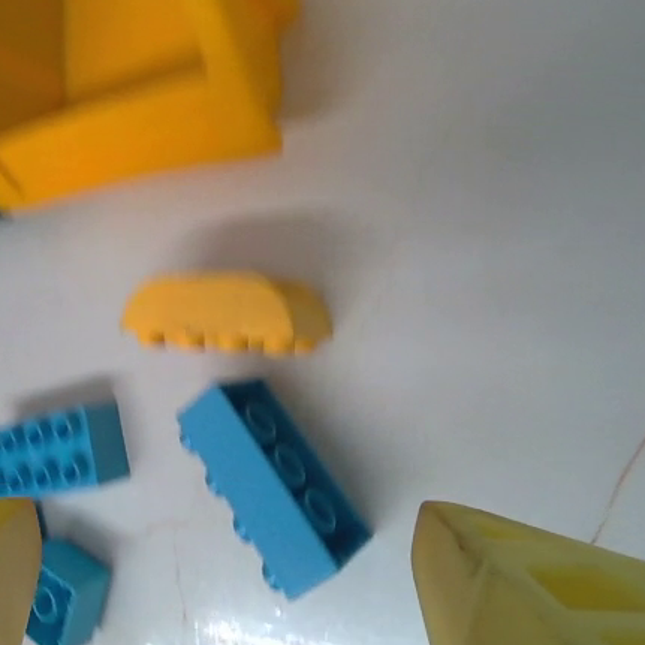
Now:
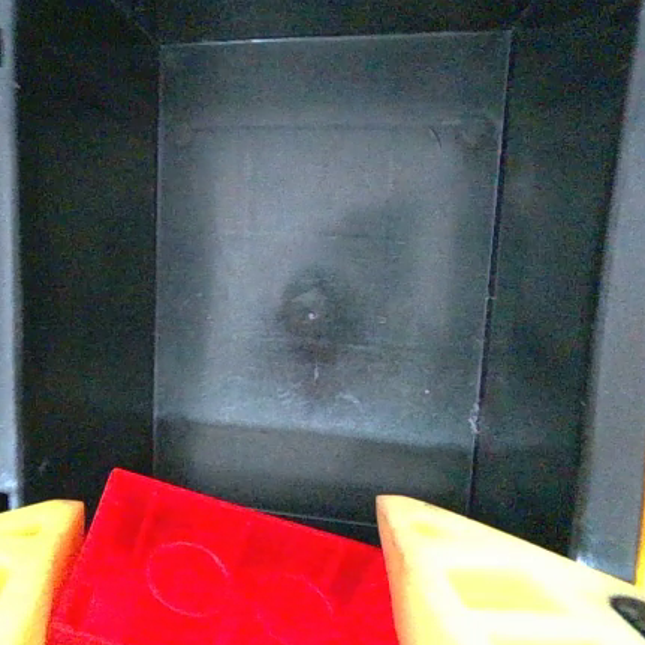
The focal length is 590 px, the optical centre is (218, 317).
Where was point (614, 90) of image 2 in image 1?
out of view
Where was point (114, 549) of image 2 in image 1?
moved
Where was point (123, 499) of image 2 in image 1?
moved
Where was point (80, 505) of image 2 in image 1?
on the gripper
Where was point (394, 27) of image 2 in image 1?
out of view
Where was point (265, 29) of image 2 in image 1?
out of view
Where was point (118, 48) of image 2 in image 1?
out of view
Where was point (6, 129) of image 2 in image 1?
out of view
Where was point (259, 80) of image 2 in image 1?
out of view
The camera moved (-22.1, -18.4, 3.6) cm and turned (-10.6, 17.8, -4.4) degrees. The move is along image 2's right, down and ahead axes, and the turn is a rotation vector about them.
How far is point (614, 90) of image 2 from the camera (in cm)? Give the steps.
Match in image 1: out of view, so can't triangulate
Estimated depth ≈ 9.0 cm
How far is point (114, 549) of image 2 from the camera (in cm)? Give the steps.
Match in image 1: it moved, so can't triangulate
Estimated depth ≈ 8.2 cm
